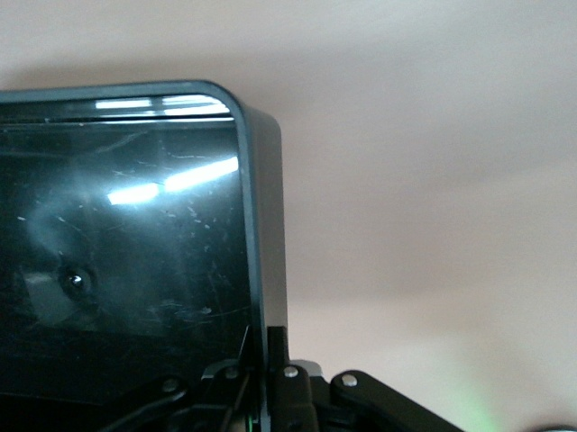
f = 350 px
**Please tell me the depth of the box seen at (268, 234) as seen from the camera. Measure in millimeters.**
146

**From the box seen at (268, 234), how far is the surface at (542, 200)? Measure in millimeters.**
320

**How much larger is the depth of the surface at (408, 115) than that of the surface at (254, 267)? Measure in millimeters.**
169

**Camera distance of the surface at (542, 200)? Measure in millimeters.**
338

**Order the surface at (536, 94) and the surface at (138, 155) by distance to the camera: which is closest?**
surface at (138, 155)

